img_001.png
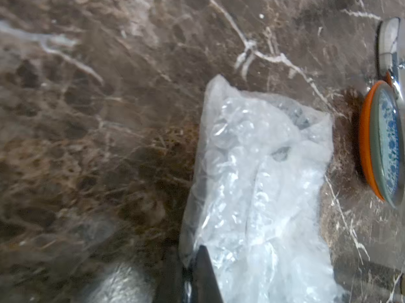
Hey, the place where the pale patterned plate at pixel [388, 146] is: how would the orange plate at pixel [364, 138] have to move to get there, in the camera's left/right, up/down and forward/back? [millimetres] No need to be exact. Right 98mm / down 11mm / forward 74mm
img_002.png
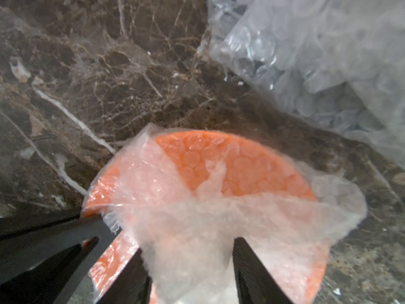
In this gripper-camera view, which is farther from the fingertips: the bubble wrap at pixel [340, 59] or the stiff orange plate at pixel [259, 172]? The bubble wrap
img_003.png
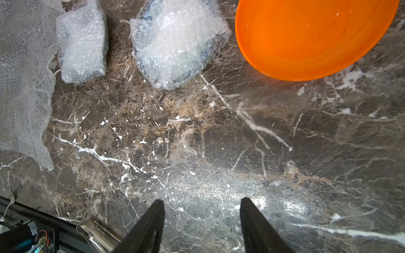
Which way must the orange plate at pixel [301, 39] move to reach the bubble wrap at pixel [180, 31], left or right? Left
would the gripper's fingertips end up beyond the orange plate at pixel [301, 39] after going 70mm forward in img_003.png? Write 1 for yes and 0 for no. 0
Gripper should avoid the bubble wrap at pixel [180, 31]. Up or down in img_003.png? Down
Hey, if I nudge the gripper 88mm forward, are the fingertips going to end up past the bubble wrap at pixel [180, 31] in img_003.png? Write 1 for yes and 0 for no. 0
